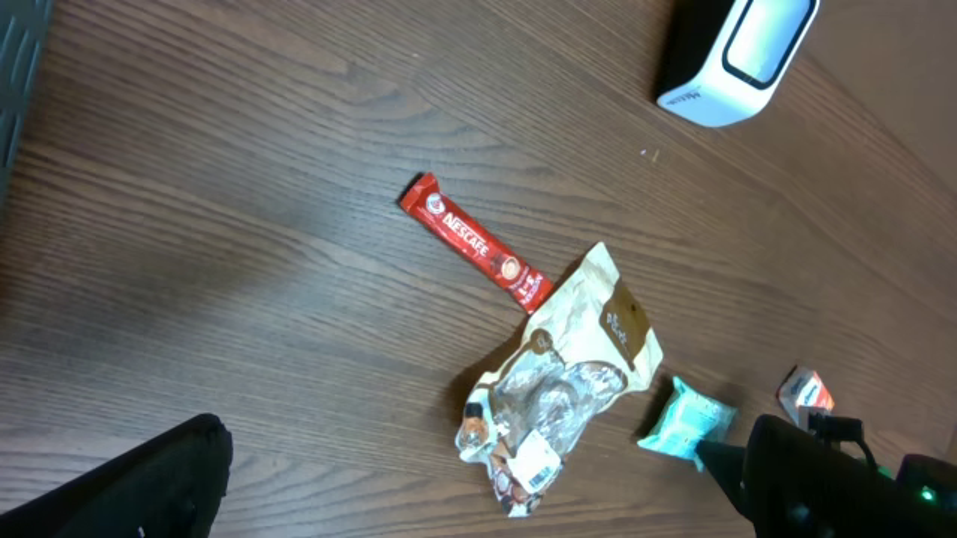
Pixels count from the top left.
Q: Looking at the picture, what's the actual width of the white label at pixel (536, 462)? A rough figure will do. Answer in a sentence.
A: That'd be about 0.04 meters.
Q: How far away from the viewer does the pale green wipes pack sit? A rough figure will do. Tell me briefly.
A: Depth: 0.52 meters.
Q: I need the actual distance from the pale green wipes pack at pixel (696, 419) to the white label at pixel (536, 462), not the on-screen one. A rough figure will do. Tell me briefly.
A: Just about 0.21 meters.
